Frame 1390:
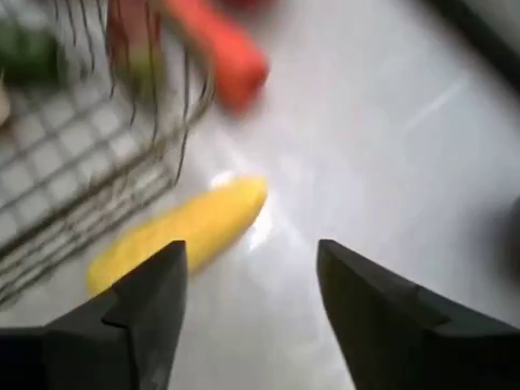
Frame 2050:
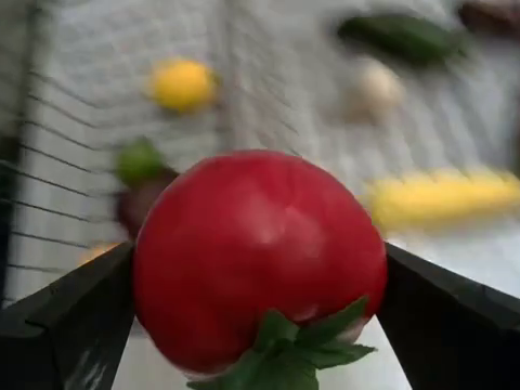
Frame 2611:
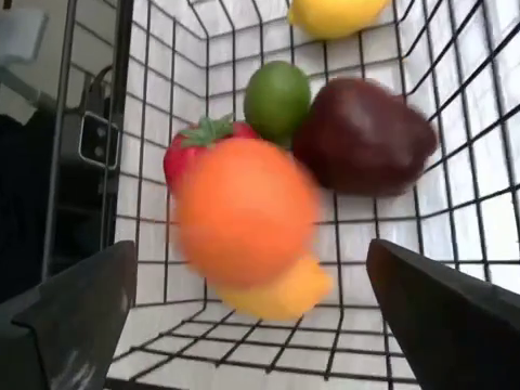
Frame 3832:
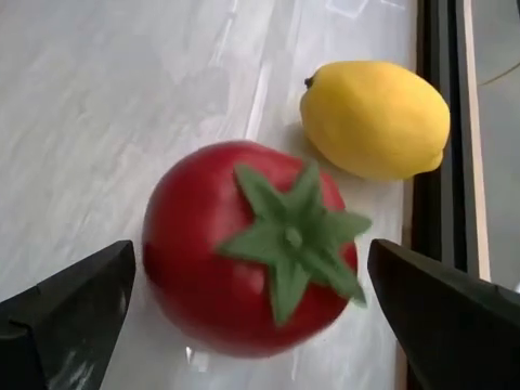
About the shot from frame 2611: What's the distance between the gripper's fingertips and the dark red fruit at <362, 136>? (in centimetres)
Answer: about 11.4 cm
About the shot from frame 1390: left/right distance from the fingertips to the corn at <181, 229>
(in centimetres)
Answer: left 3.4 cm
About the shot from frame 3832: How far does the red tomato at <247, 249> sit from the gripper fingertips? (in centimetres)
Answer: about 1.6 cm
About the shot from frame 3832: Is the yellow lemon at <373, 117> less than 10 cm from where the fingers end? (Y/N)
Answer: Y
